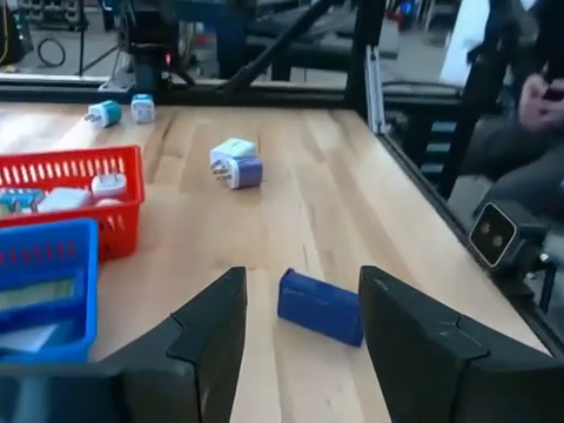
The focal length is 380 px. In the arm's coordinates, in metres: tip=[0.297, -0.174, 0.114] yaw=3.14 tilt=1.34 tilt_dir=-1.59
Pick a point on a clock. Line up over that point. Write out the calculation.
Clock: pixel (320, 308)
Going straight down, the gripper lands: below the picture
Gap right in the picture ≈ 0.030 m
Gap up in the picture ≈ 0.094 m
Picture right, in the arm's axes = (cos(yaw), sin(yaw)) = (cos(3.14), sin(3.14)) = (-1.000, 0.002)
Picture up, in the arm's axes = (-sin(yaw), cos(yaw)) = (-0.002, -1.000)
Move = gap right × picture right + gap up × picture up = 0.030 × (-1.000, 0.002) + 0.094 × (-0.002, -1.000) = (-0.030, -0.094) m
Goal = tip + move = (0.297, -0.174) + (-0.030, -0.094) = (0.267, -0.268) m
Distance to move = √((-0.030)² + (-0.094)²) = 0.099 m
Lined up already (within 0.02 m)? 0.099 ≥ 0.02, so no
